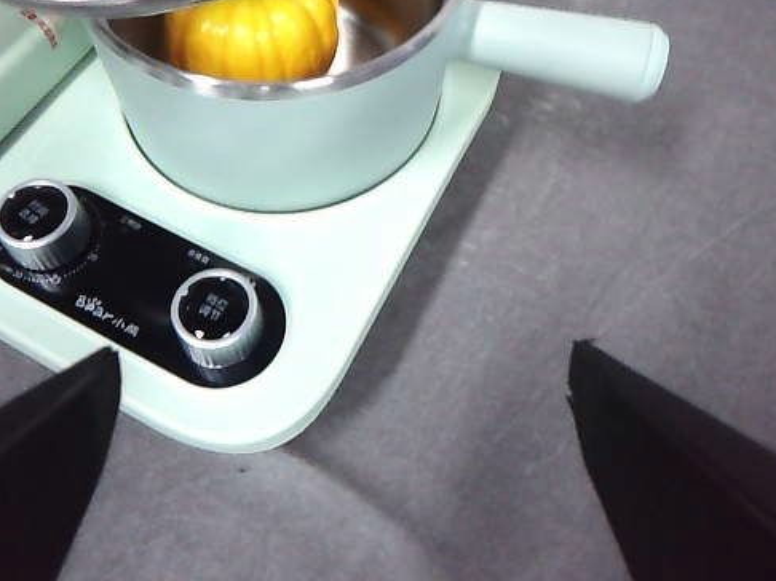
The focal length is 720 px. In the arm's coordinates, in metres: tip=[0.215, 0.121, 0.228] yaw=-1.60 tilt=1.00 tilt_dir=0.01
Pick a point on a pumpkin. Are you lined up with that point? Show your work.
Pumpkin: pixel (253, 16)
Where the gripper would land if lowered straight down: (365, 574)
Offset right in the picture ~ -0.045 m
Offset up in the picture ~ 0.198 m
Picture right, in the arm's axes = (cos(yaw), sin(yaw)) = (cos(-1.60), sin(-1.60)) = (-0.029, -1.000)
Picture up, in the arm's axes = (-sin(yaw), cos(yaw)) = (1.000, -0.029)
Move = offset right * picture right + offset up * picture up = -0.045 * (-0.029, -1.000) + 0.198 * (1.000, -0.029) = (0.199, 0.039) m
Target = tip + move = (0.215, 0.121) + (0.199, 0.039) = (0.414, 0.160) m
Length of the move = sqrt(0.199**2 + 0.039**2) = 0.203 m
Lined up (within 0.02 m)? 0.203 >= 0.02, so no
